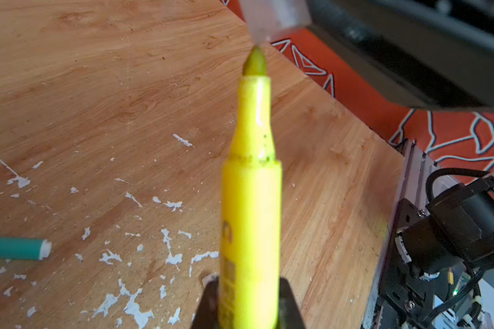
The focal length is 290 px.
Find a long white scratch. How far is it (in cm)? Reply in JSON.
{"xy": [19, 180], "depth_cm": 27.2}
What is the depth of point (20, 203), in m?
0.26
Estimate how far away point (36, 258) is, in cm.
23.5
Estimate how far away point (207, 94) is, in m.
0.47
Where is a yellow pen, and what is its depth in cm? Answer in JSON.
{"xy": [252, 171], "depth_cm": 6.7}
